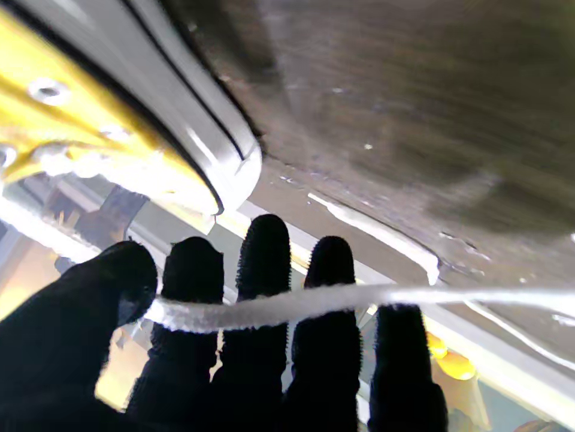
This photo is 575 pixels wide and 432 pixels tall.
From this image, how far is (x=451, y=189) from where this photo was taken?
0.11 metres

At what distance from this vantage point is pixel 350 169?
14.1 centimetres

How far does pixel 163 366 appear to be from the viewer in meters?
0.09

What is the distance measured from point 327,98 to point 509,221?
0.07 meters

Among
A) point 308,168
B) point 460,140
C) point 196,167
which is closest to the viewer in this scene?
point 460,140

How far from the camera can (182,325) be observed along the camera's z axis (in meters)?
0.09

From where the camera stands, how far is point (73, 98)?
0.07 m

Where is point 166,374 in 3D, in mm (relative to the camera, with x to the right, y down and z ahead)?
(-34, 45, 87)

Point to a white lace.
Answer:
[288,303]

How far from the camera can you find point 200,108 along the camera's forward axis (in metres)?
0.11

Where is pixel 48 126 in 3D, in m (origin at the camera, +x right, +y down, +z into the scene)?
(-0.062, -0.023, 0.078)

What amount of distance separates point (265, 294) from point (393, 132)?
59 mm

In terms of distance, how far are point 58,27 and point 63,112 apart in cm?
2.1

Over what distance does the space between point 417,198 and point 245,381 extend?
0.299ft

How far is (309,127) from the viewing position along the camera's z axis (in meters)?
0.12

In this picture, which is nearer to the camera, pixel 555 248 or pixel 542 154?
pixel 542 154

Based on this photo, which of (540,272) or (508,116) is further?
(540,272)

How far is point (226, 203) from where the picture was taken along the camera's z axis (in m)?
0.15
